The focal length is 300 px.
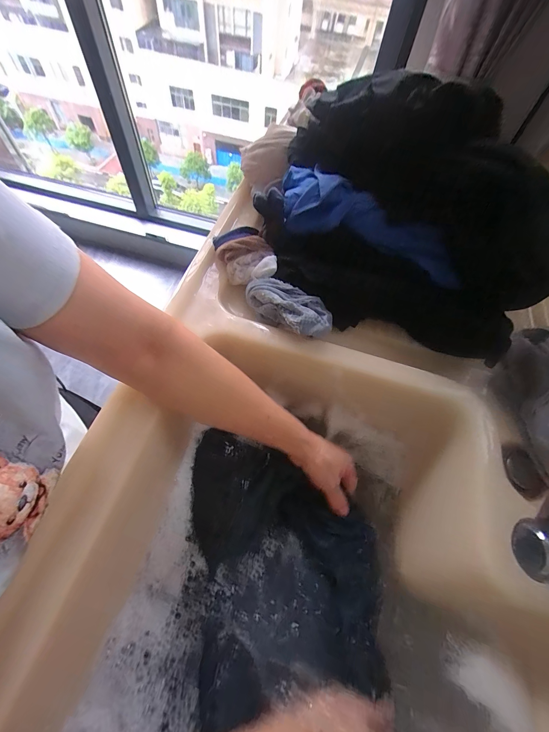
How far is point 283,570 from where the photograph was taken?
366 millimetres

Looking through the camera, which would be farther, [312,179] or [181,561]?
[312,179]

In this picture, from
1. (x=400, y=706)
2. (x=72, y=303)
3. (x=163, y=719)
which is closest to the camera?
(x=72, y=303)

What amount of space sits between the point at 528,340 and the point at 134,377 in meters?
0.533

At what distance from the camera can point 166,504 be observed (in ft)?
1.248

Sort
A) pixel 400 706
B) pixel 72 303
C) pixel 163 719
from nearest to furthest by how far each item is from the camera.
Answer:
pixel 72 303 < pixel 163 719 < pixel 400 706

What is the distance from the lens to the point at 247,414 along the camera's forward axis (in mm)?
329

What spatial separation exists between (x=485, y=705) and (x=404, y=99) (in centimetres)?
65.9

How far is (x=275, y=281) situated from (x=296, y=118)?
330 millimetres

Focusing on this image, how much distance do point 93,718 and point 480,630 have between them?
40.7cm

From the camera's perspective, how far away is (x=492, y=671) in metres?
0.319

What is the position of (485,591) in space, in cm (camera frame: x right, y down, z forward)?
(24.2, 25.8, 34.4)

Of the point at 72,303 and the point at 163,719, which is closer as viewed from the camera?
the point at 72,303

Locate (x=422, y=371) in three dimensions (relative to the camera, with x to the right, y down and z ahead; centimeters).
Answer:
(19.1, 0.7, 38.8)

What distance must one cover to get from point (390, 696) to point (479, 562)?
0.570ft

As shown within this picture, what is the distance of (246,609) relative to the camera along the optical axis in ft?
1.122

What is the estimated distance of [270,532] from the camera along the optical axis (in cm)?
38.5

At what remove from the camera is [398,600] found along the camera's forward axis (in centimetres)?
37.1

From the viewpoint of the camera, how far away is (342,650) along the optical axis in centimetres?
32.8

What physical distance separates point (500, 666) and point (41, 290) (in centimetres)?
54.9

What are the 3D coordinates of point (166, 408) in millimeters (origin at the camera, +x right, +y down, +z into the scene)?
(-115, 45, 318)

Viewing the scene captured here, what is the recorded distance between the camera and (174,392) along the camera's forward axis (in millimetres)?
302

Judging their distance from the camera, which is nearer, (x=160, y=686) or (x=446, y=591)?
(x=160, y=686)
